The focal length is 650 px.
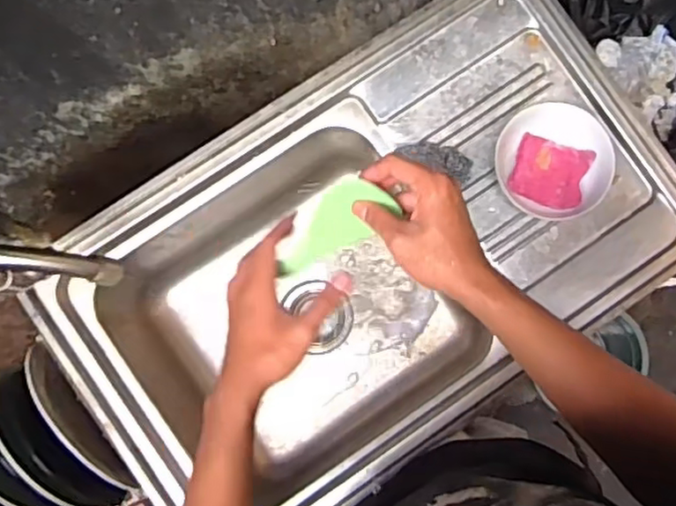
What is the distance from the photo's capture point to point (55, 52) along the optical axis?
667mm

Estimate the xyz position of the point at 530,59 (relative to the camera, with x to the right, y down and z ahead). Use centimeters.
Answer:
(26.0, -26.2, 85.8)

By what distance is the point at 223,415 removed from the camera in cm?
54.6

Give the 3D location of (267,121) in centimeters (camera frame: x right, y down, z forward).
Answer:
(-8.5, -16.9, 87.2)

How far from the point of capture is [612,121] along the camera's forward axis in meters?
0.82

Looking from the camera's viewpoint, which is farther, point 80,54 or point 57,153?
point 57,153

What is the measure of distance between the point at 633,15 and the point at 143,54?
3.221 ft

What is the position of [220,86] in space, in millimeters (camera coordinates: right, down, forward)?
(-144, -213, 882)

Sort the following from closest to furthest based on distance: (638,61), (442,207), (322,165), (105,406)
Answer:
(442,207) → (105,406) → (322,165) → (638,61)

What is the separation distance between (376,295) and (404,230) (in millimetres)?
507

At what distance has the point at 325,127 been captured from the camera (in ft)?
2.87

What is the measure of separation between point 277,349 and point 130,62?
0.36 m

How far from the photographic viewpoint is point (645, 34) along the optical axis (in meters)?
1.35

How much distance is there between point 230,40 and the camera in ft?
2.58

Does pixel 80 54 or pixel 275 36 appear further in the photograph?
pixel 275 36

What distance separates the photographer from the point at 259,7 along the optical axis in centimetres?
76.1

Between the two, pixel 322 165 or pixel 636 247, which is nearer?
pixel 636 247

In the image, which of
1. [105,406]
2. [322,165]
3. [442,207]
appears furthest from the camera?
[322,165]

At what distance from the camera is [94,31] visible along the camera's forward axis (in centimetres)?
66.3

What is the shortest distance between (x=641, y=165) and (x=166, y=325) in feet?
2.33

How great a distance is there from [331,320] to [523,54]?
0.48 meters

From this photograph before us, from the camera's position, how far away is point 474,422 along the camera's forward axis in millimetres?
793

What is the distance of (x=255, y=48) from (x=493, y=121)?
1.028 ft
